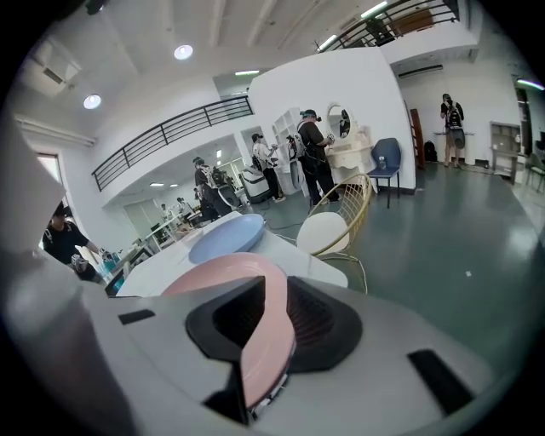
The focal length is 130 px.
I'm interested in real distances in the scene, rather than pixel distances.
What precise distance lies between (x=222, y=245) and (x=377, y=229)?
1450mm

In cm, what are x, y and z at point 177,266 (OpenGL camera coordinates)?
(-32.0, -16.7, -34.1)

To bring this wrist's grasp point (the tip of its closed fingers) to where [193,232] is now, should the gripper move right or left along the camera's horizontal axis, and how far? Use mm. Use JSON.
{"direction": "left", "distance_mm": 332}

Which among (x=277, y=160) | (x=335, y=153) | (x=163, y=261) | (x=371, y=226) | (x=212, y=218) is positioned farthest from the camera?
(x=277, y=160)

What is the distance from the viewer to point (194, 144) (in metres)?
3.261

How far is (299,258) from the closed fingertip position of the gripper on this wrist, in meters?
0.131

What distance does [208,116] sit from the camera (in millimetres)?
3291

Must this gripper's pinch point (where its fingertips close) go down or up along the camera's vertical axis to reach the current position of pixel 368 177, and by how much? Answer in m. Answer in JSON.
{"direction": "up", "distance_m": 0.218}

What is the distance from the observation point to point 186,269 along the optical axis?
310 mm

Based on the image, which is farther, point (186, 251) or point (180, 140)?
point (180, 140)

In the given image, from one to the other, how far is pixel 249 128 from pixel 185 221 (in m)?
3.793

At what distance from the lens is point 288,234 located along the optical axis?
1719 millimetres

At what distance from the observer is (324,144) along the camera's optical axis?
1.549 meters

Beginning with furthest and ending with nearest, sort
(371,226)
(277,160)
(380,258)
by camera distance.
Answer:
(277,160) > (371,226) > (380,258)

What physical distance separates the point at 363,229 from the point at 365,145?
1.266 metres

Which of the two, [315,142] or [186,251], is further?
[315,142]

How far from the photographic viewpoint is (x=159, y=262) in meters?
0.419

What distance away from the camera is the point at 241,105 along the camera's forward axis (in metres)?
3.644

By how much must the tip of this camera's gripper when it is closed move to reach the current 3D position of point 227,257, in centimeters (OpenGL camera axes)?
(-8.4, -2.6, -12.0)

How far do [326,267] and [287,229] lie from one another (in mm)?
1657

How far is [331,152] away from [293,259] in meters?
2.098

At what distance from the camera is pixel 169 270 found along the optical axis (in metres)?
0.337

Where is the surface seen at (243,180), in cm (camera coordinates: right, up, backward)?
(-96.4, 101.8, -362.7)

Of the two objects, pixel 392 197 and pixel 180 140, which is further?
pixel 180 140

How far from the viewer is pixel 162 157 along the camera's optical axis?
292.7cm

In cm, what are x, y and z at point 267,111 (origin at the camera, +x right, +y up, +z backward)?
(-24.2, 302.3, -314.8)

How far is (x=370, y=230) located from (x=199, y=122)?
5133 mm
